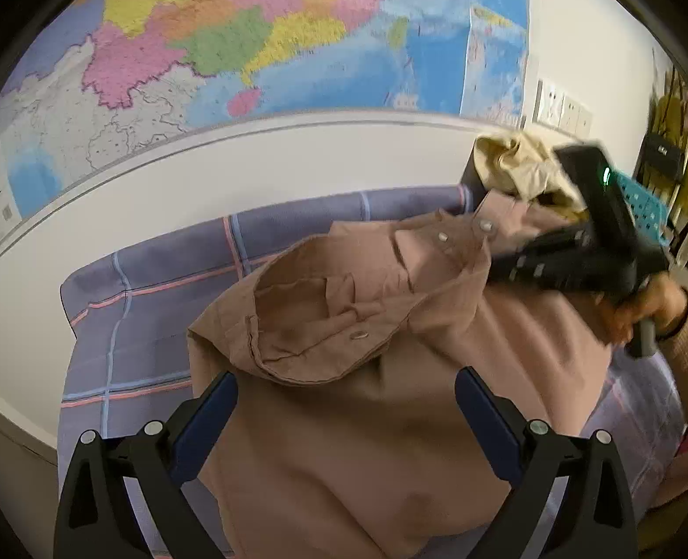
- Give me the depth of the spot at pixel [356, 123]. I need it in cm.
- 26 centimeters.
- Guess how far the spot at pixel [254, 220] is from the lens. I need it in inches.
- 11 inches.
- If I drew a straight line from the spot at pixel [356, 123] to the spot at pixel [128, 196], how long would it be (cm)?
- 27 centimeters.
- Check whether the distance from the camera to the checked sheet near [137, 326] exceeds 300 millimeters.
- No.
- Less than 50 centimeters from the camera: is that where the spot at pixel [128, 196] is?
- Yes.
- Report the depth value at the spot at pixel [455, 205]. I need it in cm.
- 35 centimeters.
